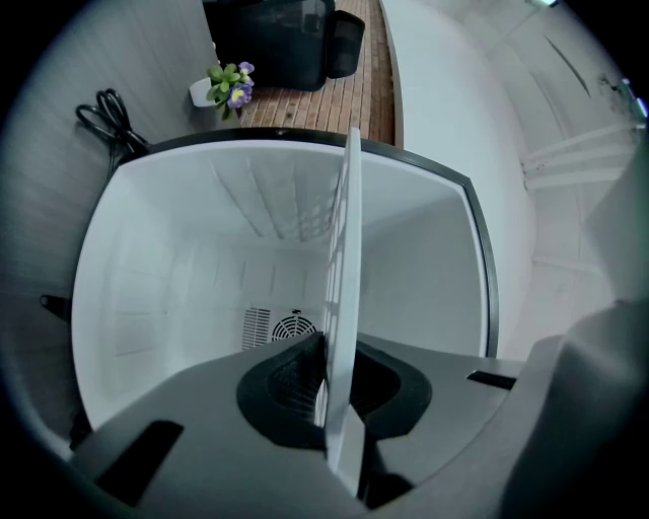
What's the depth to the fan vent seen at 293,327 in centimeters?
24.7 cm.
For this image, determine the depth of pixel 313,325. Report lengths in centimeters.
25.2 cm.
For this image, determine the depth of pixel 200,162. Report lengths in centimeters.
10.4 cm.
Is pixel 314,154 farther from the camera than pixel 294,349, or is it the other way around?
Pixel 314,154.
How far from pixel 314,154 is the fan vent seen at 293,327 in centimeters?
25.1 cm.
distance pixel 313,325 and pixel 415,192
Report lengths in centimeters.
24.4 cm.
